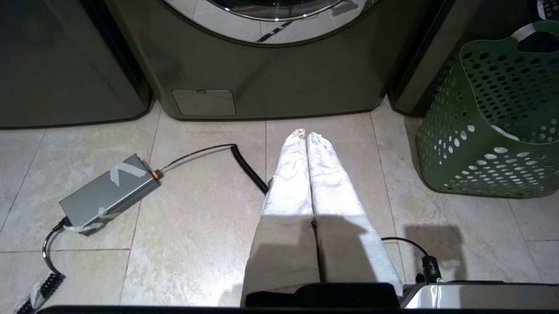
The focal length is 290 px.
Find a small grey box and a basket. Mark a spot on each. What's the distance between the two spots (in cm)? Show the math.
Small grey box: at (121, 186), depth ≈ 72.3 cm
Basket: at (488, 135), depth ≈ 52.5 cm
Gap in the image plane ≈ 79.1 cm
Depth gap = 72.3 - 52.5 = 19.8 cm
Total distance = sqrt(gap in the image plane^2 + depth gap^2) = sqrt(79.1^2 + 19.8^2) = 81.5 cm
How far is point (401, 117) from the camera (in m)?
0.905
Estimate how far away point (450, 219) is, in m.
0.746
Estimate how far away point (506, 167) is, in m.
0.588
